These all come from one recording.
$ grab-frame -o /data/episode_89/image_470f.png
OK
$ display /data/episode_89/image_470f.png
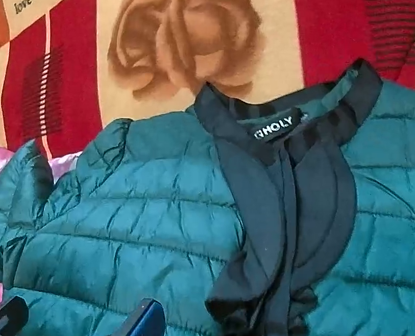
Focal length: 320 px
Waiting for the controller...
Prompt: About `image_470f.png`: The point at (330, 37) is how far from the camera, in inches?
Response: 10.9

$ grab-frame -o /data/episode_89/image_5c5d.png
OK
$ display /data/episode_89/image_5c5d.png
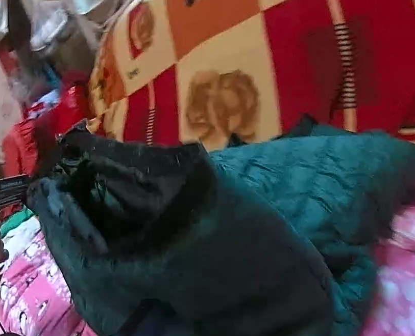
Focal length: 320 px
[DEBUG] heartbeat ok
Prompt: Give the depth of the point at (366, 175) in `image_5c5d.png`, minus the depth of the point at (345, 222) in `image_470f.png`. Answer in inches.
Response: 3.6

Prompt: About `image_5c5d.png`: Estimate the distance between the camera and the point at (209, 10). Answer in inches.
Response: 23.4

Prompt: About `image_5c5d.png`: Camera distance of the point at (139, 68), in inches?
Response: 32.6

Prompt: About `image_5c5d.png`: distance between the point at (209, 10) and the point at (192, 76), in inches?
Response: 5.8

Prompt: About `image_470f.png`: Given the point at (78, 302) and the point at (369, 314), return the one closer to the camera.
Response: point at (369, 314)

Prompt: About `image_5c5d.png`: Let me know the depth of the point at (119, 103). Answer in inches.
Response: 36.9

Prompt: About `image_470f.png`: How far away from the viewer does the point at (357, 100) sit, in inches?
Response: 9.9

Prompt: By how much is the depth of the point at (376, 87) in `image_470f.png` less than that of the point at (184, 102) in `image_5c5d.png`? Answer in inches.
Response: 17.4

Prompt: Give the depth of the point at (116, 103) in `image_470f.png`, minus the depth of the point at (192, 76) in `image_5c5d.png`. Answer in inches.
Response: -10.7

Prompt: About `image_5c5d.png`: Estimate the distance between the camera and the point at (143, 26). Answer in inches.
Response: 30.5

